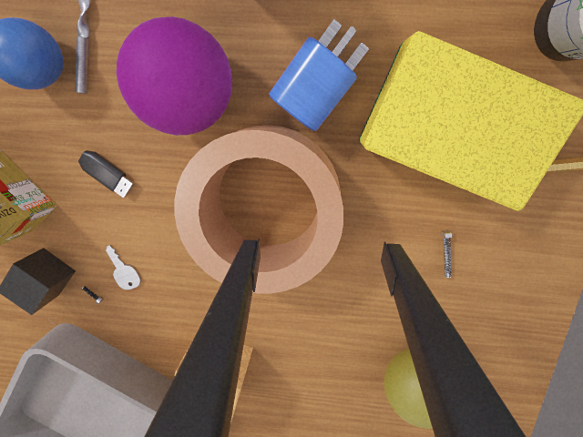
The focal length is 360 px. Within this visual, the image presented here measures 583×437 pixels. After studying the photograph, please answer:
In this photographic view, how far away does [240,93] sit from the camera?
0.25 meters

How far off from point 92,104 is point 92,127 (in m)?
0.02

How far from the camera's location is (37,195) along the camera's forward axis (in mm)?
280

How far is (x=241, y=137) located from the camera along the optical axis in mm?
212

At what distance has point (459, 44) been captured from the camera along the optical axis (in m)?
0.23

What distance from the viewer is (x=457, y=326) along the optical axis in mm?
292

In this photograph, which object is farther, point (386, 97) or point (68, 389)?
point (68, 389)

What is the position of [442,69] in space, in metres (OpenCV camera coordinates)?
(0.084, -0.083, 0.201)

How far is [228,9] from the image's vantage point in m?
0.23

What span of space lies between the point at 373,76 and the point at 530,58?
9.8 cm

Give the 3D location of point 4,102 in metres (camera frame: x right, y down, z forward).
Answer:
(-0.214, -0.086, 0.268)

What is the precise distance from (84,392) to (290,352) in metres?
0.21

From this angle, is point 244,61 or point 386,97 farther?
point 244,61

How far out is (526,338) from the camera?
0.949 feet

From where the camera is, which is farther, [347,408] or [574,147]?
[347,408]

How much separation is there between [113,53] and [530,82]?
0.866 feet

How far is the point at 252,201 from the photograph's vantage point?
274mm

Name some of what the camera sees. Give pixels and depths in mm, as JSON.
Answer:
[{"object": "hex key", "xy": [566, 165], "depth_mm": 239}, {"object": "bolt", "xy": [446, 251], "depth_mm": 267}, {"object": "sponge", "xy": [469, 120], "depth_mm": 208}, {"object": "ball", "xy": [174, 76], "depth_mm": 189}, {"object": "plug", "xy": [317, 77], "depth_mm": 210}]
